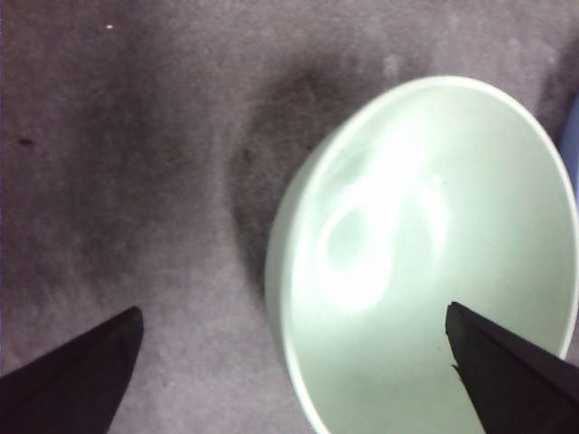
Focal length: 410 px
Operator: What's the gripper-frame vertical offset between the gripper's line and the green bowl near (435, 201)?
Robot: Estimate: 1.0 centimetres up.
